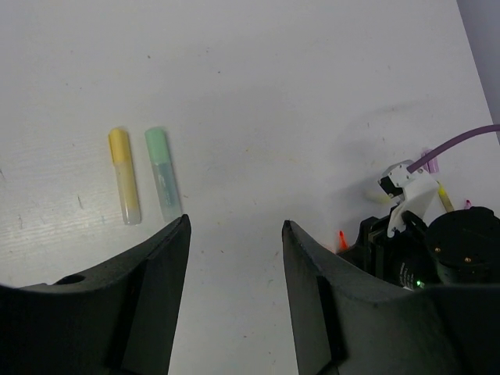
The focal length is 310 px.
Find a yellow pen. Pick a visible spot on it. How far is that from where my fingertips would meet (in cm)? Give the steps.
Where the fingertips would meet: at (236, 225), depth ≈ 14.9 cm
Yellow pen: at (119, 137), depth ≈ 37.0 cm
Ahead = object depth - fingertip depth = 37.0 - 14.9 = 22.1 cm
Right of the fingertips ≈ -15.2 cm
Down from the fingertips ≈ -8.1 cm
Total distance = √(ahead² + right² + down²) = √(22.1² + (-15.2)² + (-8.1)²) = 28.0 cm
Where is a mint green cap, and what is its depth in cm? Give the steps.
Position in the image: (155, 134)
Opposite edges: (153, 128), (161, 163)
Span in the image = √((161 - 153)² + (163 - 128)²) = 36 px
Physical span ≈ 4.6 cm
Distance = focal length · physical span / span in the image = 310 · 4.6 / 36 = 39.6 cm
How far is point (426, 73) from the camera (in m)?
0.55
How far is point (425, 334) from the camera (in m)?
0.04
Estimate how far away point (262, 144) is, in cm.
44.1
